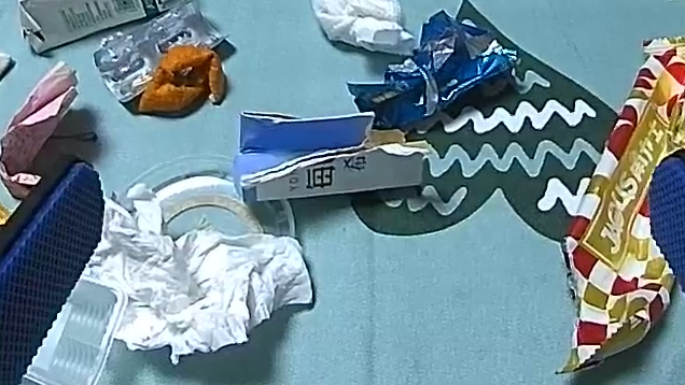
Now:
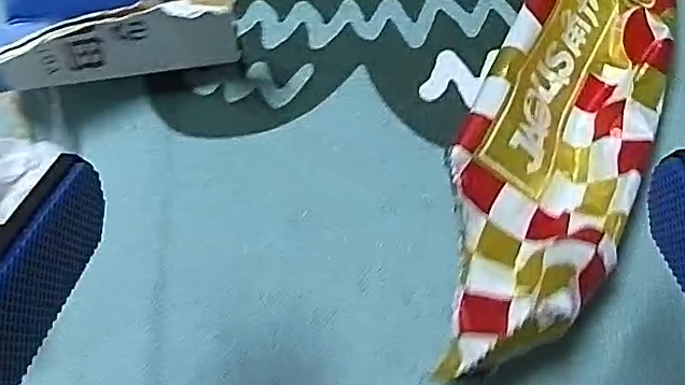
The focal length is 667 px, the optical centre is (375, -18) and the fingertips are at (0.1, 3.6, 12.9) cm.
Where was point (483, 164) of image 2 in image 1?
[585, 247]
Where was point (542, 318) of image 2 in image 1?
[629, 325]
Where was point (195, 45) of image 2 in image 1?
[399, 174]
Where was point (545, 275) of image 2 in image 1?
[628, 307]
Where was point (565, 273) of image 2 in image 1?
[641, 303]
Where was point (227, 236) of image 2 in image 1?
[415, 301]
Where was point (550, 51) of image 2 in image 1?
[623, 177]
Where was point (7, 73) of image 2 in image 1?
[260, 189]
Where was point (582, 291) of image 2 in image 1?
[651, 314]
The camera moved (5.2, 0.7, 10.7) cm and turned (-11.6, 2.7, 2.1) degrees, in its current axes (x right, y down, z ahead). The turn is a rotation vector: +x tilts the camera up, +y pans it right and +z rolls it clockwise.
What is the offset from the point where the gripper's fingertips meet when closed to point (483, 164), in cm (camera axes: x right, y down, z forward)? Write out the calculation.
Same point in image 1: (585, 247)
Lens distortion: too large to triangulate
Estimated depth: about 17.7 cm
Right of the camera: about 3.0 cm
Down from the camera: about 5.0 cm
From the fingertips = (right, down, depth) - fingertips = (3.0, 5.0, 17.7) - (0.1, 3.6, 12.9) = (2.9, 1.4, 4.8) cm
Would closing now pinch that exact spot? no
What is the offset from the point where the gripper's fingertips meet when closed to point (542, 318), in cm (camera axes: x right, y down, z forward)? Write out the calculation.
Same point in image 1: (629, 325)
Lens distortion: too large to triangulate
Estimated depth: about 13.6 cm
Right of the camera: about 3.8 cm
Down from the camera: about 7.8 cm
From the fingertips = (right, down, depth) - fingertips = (3.8, 7.8, 13.6) - (0.1, 3.6, 12.9) = (3.7, 4.2, 0.7) cm
Would closing now pinch that exact spot? no
